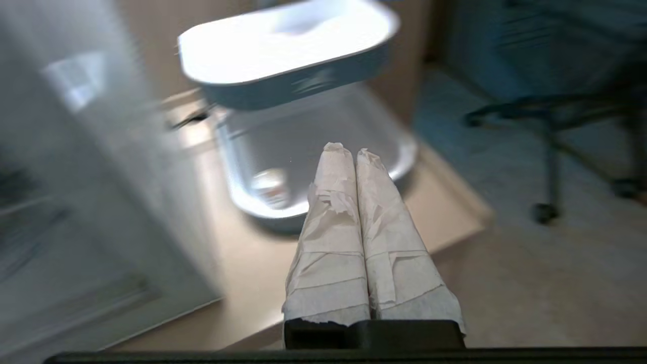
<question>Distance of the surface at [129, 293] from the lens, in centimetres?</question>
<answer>42.8 centimetres</answer>
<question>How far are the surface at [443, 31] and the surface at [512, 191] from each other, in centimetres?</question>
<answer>135.4 centimetres</answer>
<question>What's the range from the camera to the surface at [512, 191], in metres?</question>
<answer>1.694 metres</answer>
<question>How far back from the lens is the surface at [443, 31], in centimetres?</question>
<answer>239.4 centimetres</answer>
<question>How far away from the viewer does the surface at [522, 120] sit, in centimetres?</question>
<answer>201.1 centimetres</answer>
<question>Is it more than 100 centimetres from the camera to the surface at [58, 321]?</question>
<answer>nope</answer>
